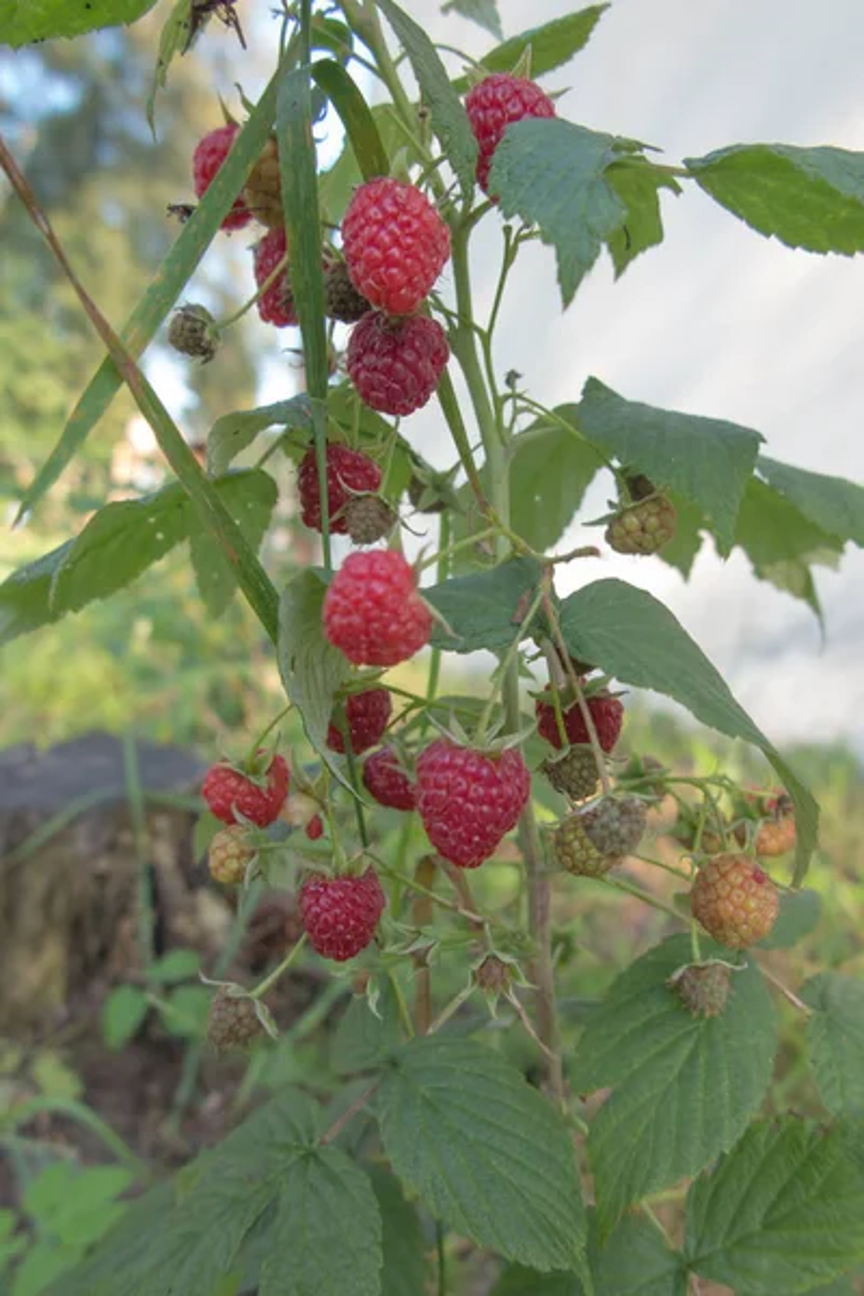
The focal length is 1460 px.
Along the camera's viewing axis, the green leaf at column 163, row 290 is 25.2 centimetres out.
The depth of the ripe red raspberry at column 394, row 245 is 24.3 centimetres.
In this image, the depth of the unripe green raspberry at column 601, row 837 is roughly 26.3 centimetres.
The image puts the berry stalk at column 510, row 677 at a depth of 27.8 centimetres.
The distance from the camera to pixel column 484, row 817 is 25.2 centimetres.
Pixel column 340, row 925 sits 27.1 centimetres from the camera.
Pixel column 575, row 171 has a depth from the camera of 24.2 centimetres.
